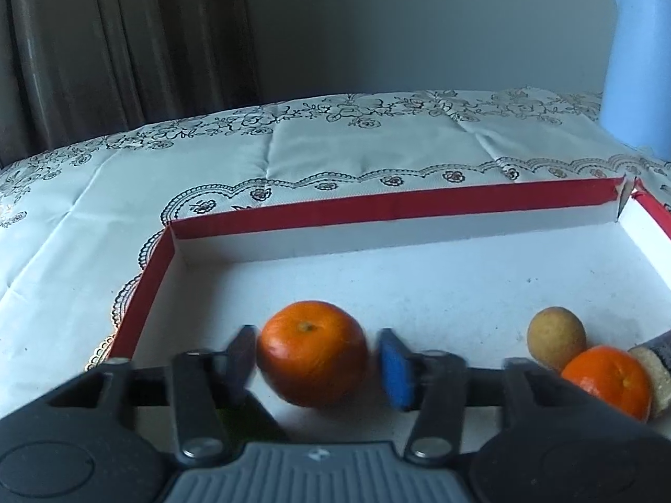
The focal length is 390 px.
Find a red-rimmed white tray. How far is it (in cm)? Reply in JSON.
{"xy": [396, 207], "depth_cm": 22.3}
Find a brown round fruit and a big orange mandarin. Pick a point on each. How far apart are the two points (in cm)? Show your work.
Brown round fruit: pixel (557, 339), depth ≈ 14.1 cm
Big orange mandarin: pixel (312, 353), depth ≈ 13.5 cm
Difference across the image ≈ 10.5 cm
Depth difference = 14.1 - 13.5 = 0.6 cm
Distance = √(difference across the image² + depth difference²) = √(10.5² + 0.6²) = 10.5 cm
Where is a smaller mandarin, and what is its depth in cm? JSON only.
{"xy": [608, 382], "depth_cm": 10.7}
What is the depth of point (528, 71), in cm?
90.6
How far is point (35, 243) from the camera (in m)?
0.286
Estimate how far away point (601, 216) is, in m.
0.224
